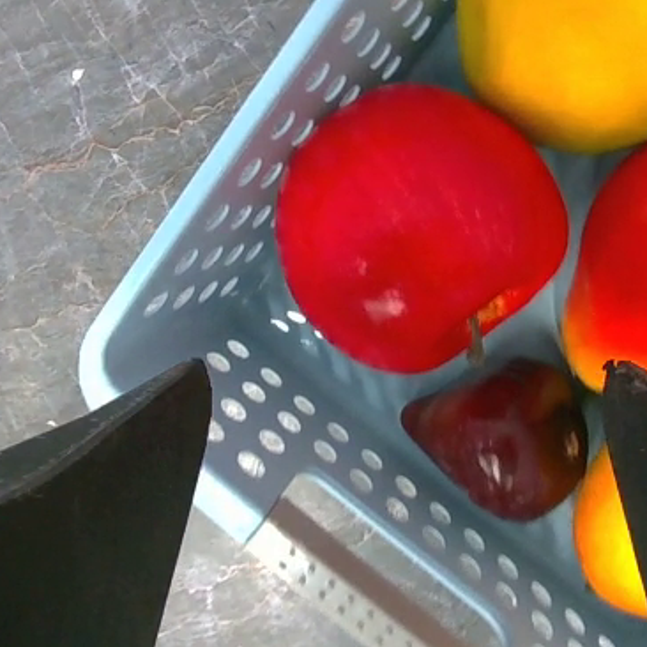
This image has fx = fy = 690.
Query: Keeping the red fruit @ <421, 227> where it is, which way must the yellow fruit @ <598, 7> be moved to reach it, right or left?
Result: Left
Query: Relative to where the red fruit @ <421, 227> is in the frame, is the yellow fruit @ <598, 7> up or down?
Result: Up
Query: Is the red fruit @ <421, 227> less than 4 cm wide from edge to edge? Answer yes or no.
Result: No
